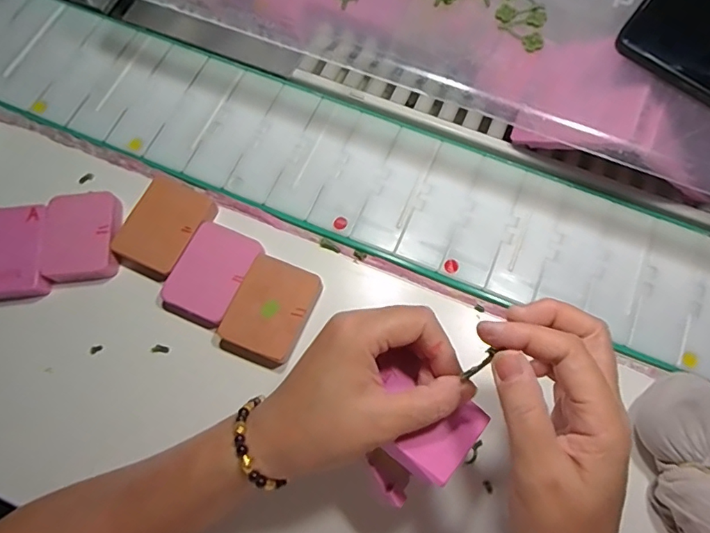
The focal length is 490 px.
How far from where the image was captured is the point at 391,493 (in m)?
0.288

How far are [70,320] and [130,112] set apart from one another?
189 millimetres

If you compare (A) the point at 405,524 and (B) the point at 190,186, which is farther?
(B) the point at 190,186

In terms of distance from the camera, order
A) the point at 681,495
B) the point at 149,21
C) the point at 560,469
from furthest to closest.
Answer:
the point at 149,21
the point at 681,495
the point at 560,469

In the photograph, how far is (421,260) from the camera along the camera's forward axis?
38.6cm

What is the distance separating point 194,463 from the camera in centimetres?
26.6

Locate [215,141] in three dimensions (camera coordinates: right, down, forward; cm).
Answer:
(-11.7, -10.7, 42.9)

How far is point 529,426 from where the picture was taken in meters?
0.214

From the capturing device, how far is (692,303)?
0.356 meters

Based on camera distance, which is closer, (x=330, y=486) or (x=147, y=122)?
(x=330, y=486)

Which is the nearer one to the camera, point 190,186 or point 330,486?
point 330,486

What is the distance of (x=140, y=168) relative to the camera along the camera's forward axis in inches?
17.09

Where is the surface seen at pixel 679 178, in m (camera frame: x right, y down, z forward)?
(0.214, -0.058, 0.305)

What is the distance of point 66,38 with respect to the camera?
1.554 feet

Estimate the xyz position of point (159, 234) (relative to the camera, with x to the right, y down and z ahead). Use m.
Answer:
(-0.150, -0.025, 0.393)

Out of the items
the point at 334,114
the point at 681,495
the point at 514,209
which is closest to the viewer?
the point at 681,495

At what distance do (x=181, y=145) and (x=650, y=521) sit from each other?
0.461m

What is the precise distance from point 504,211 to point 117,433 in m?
0.395

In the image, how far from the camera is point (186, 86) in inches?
17.72

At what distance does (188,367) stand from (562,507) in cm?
36.2

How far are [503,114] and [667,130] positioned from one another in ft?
0.364

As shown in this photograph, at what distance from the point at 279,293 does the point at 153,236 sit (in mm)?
110

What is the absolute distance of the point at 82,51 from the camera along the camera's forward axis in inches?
18.39
